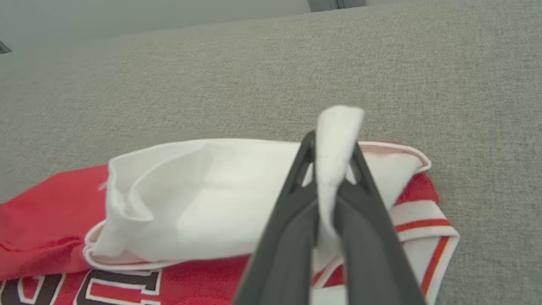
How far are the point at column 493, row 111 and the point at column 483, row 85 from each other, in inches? The distance is about 0.9 inches.
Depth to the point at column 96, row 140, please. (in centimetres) About 29.8 centimetres.
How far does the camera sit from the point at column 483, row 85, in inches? I'd say 8.1 inches.
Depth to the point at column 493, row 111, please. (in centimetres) The camera is 19.4 centimetres from the point at column 493, row 111.
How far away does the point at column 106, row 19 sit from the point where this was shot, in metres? Depth: 0.820 metres.
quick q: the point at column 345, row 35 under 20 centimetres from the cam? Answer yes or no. no
